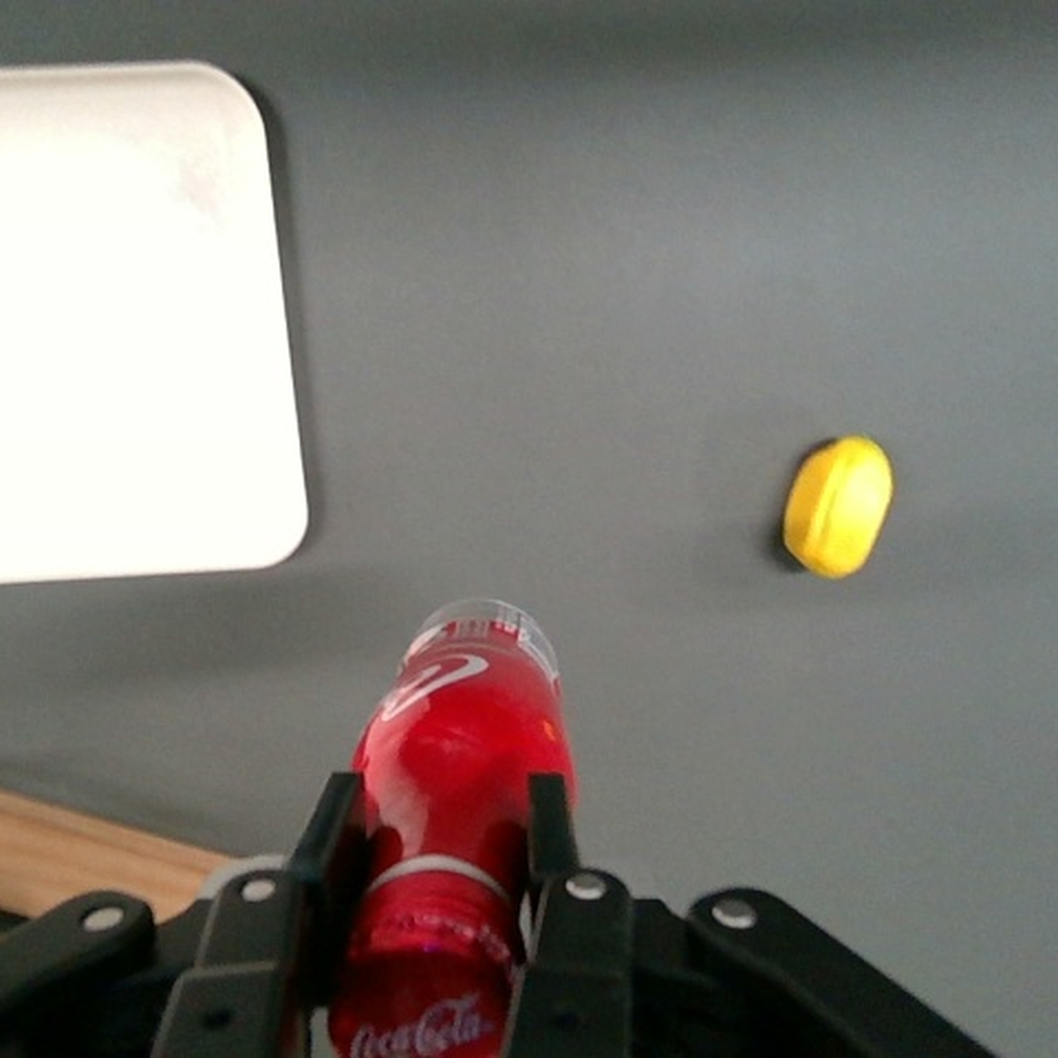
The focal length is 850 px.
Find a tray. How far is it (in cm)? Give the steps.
Pixel: (16, 331)
Edges: (27, 70), (41, 581)
Size in pixels = √((41 - 27)² + (581 - 70)²) = 511 px
Actual size ≈ 27.1 cm
Distance from the camera = focal length · actual size / size in pixels = 850 · 27.1 / 511 = 45.1 cm
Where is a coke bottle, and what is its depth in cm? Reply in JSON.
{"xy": [457, 772], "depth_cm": 15.6}
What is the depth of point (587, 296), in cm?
46.6
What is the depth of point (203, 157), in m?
0.430
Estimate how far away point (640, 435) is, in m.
0.492
